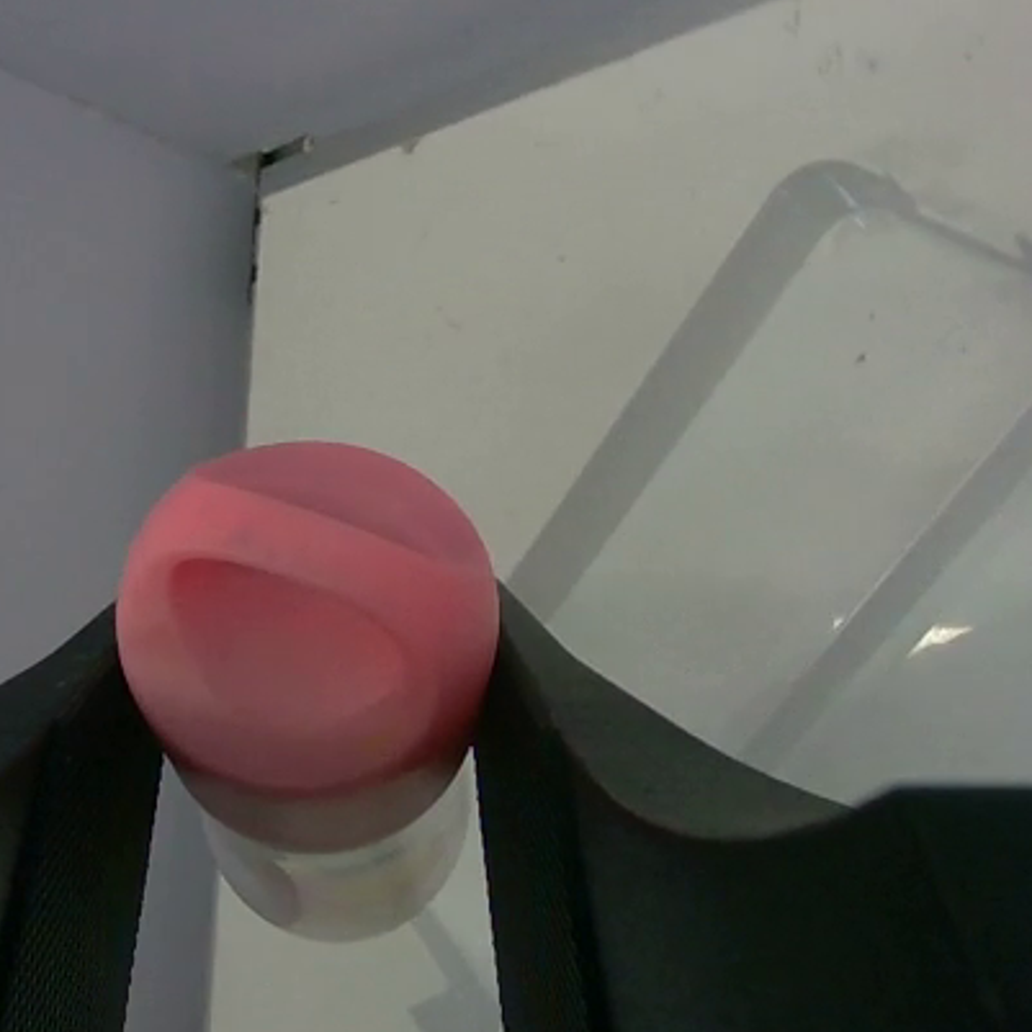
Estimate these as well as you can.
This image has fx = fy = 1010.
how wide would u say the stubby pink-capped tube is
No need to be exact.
About 39 millimeters.
